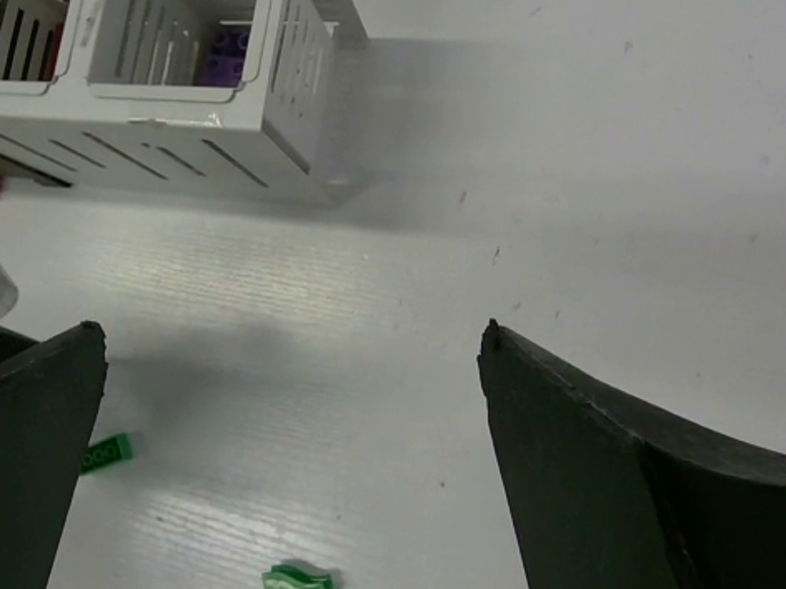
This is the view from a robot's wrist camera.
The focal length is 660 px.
Query: If I nudge the small green brick at (112, 451) horizontally to increase its separation from the gripper, does it move right or left?
Result: Left
Query: If one sentence says the small green brick at (112, 451) is not left of centre and another says the small green brick at (112, 451) is not right of centre, which sentence is correct, the second or the first?
Result: The second
